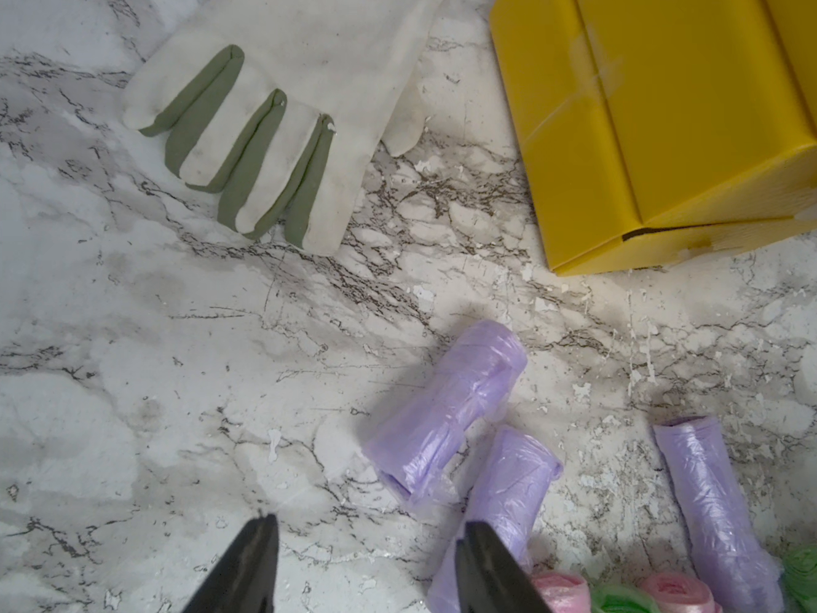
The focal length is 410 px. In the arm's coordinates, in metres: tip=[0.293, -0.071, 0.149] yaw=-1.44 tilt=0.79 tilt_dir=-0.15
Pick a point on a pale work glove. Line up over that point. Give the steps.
Pale work glove: at (297, 53)
Where the gripper would land: (295, 478)
Error right in the image ≈ -0.011 m
Error up in the image ≈ 0.246 m
Image right, in the arm's axes = (cos(yaw), sin(yaw)) = (cos(-1.44), sin(-1.44)) = (0.130, -0.991)
Image up, in the arm's axes = (-sin(yaw), cos(yaw)) = (0.991, 0.130)
Move = error right × image right + error up × image up = -0.011 × (0.130, -0.991) + 0.246 × (0.991, 0.130) = (0.242, 0.043) m
Target = tip + move = (0.293, -0.071) + (0.242, 0.043) = (0.535, -0.028) m
Distance to move = √(0.242² + 0.043²) = 0.246 m
Lined up before moving (within 0.02 m)? 0.246 ≥ 0.02, so no
